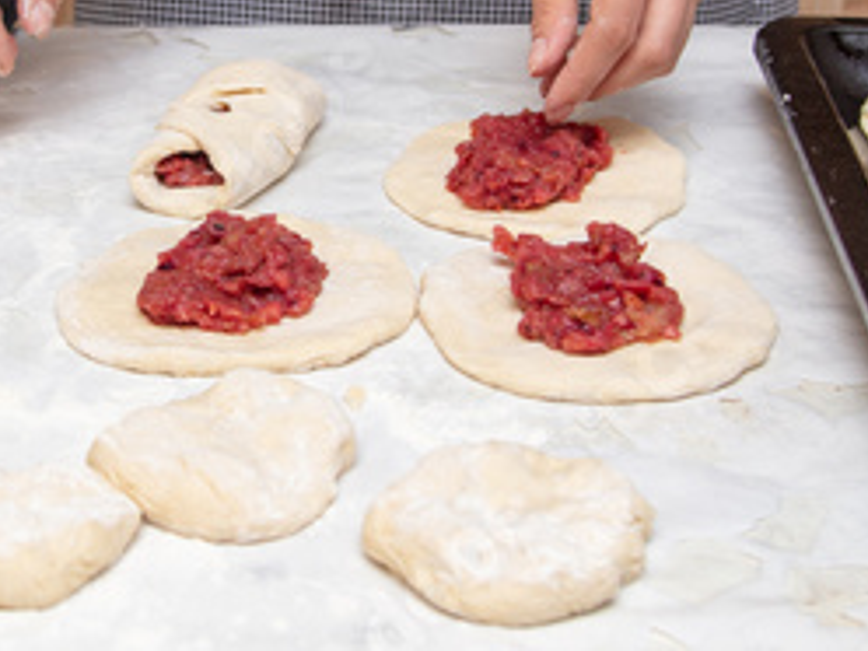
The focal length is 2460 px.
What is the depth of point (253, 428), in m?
0.836
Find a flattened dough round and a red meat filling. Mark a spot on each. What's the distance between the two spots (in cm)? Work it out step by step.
Flattened dough round: at (281, 348), depth ≈ 89.8 cm
Red meat filling: at (232, 274), depth ≈ 92.4 cm
Gap across the image ≈ 3.2 cm
Depth gap = 92.4 − 89.8 = 2.6 cm
Straight-line distance = √(gap across the image² + depth gap²) = √(3.2² + 2.6²) = 4.1 cm
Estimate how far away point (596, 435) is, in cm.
85.8
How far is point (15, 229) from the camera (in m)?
0.985
